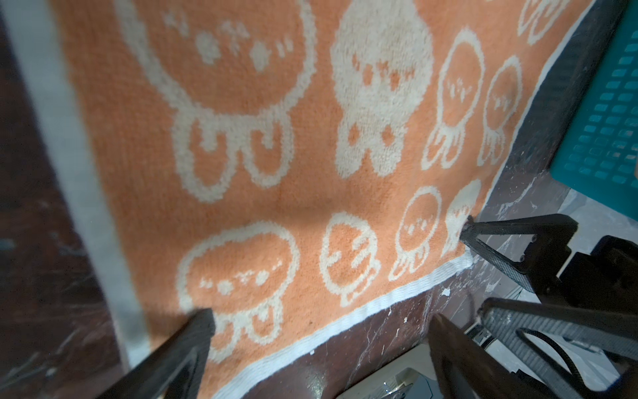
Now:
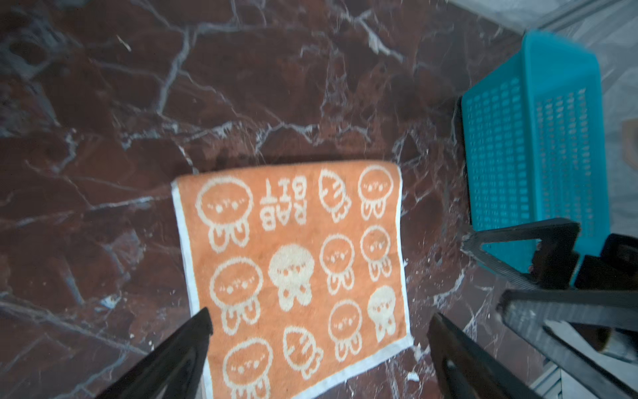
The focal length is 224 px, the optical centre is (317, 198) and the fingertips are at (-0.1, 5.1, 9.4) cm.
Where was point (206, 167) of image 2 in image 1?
out of view
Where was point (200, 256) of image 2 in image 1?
out of view
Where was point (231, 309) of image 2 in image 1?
[209, 121]
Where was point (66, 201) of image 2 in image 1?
out of view
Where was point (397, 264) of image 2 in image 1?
[507, 149]
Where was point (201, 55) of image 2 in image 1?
out of view
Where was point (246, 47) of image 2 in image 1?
out of view
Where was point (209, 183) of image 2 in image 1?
out of view
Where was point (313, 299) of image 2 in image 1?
[398, 167]
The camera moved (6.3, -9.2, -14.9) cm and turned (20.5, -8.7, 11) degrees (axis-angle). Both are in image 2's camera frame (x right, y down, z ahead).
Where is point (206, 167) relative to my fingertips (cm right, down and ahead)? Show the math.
Same point in image 1: out of view, so can't triangulate
Estimated depth ≈ 21.8 cm
Right of the camera ≈ -10.9 cm
Down from the camera ≈ -2.8 cm
Offset = (right, down, depth) − fingertips = (-10.9, -2.8, 21.8) − (-0.1, 5.1, 9.4) = (-10.8, -7.9, 12.4) cm
Between the fingers? no
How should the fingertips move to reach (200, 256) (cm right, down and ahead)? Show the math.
Same point in image 1: out of view, so can't triangulate
Estimated depth ≈ 20.4 cm
Right of the camera ≈ -10.7 cm
Down from the camera ≈ 4.9 cm
Offset = (right, down, depth) − fingertips = (-10.7, 4.9, 20.4) − (-0.1, 5.1, 9.4) = (-10.6, -0.2, 11.0) cm
Between the fingers? no
